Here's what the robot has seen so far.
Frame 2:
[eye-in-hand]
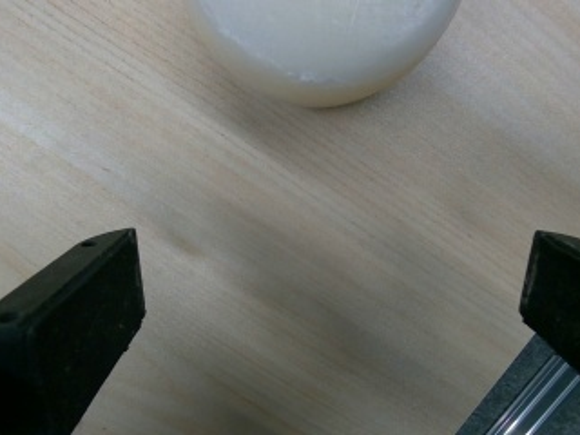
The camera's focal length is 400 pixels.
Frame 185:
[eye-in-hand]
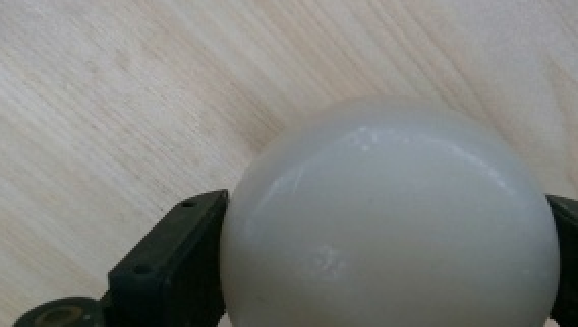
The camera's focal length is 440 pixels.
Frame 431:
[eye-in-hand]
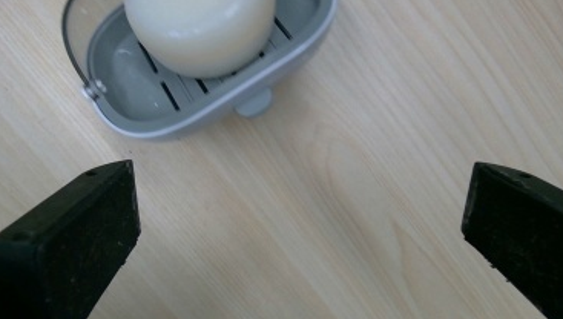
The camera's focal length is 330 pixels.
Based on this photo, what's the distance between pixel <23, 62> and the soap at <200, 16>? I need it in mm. 133
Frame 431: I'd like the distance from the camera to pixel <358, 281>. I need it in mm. 227
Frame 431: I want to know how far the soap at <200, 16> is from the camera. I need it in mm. 136
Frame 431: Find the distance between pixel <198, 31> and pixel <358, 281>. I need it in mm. 184
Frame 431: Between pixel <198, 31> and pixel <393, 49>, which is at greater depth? pixel <393, 49>
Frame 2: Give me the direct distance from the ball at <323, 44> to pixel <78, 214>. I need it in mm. 92
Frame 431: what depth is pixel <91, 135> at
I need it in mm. 199
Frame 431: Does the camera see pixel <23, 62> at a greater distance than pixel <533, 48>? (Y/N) N.
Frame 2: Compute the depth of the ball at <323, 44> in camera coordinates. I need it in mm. 82
